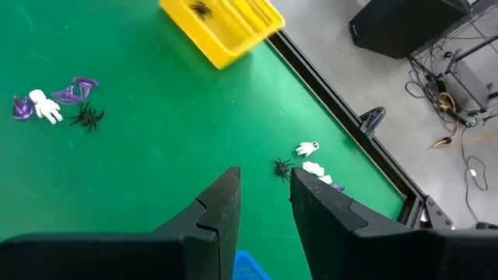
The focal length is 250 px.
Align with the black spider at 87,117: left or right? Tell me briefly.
Looks like left.
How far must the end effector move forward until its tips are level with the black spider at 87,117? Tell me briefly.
15.2 cm ahead.
